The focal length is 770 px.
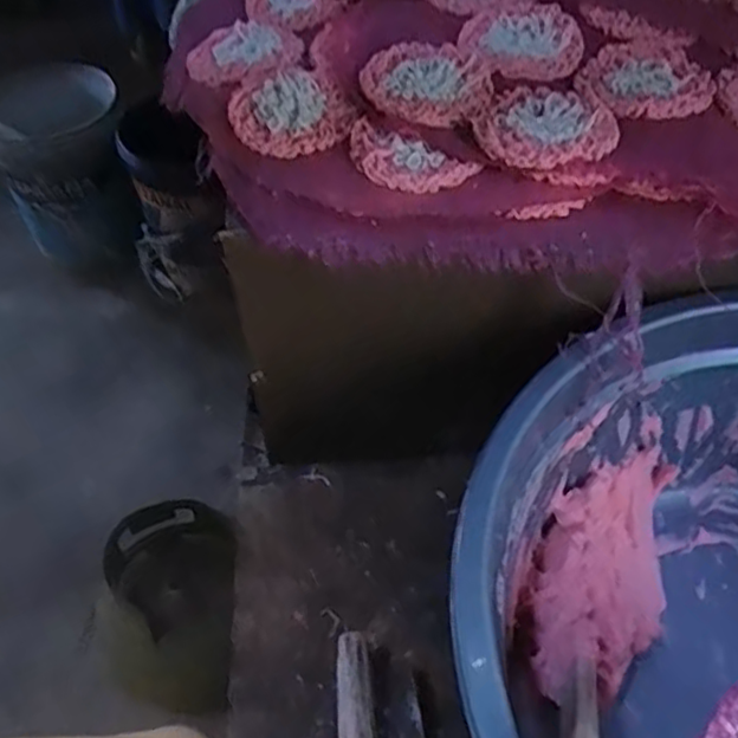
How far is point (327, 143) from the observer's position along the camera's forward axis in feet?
1.464

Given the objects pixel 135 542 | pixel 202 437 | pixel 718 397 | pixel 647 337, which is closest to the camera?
pixel 647 337

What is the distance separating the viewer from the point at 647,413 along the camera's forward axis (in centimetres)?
50.9

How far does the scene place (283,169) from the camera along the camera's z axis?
44.6cm

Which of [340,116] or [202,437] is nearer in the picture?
[340,116]

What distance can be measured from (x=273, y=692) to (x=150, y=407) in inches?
46.78

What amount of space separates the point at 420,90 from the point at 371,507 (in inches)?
11.59

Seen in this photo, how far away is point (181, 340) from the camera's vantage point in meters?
1.549

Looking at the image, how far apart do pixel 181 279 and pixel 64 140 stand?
36.2 centimetres

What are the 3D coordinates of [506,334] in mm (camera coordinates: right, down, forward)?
(92, -23, 519)

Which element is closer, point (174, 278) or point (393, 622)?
point (393, 622)

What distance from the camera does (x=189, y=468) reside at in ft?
5.510

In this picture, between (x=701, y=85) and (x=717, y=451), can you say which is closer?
(x=701, y=85)

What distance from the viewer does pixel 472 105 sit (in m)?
0.453

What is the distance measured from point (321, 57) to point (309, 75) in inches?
1.00

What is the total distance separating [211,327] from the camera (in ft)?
4.934

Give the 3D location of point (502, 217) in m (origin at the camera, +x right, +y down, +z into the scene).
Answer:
(0.071, -0.081, 0.412)

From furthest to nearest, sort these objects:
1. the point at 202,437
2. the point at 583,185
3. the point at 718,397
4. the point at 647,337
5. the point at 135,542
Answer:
the point at 202,437
the point at 135,542
the point at 718,397
the point at 647,337
the point at 583,185

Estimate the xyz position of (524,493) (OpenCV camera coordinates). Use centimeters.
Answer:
(8.9, 7.1, 44.0)

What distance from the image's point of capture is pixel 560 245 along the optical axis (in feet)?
1.317

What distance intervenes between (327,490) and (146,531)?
623 millimetres

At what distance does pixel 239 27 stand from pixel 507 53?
181mm

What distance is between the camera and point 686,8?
0.523m
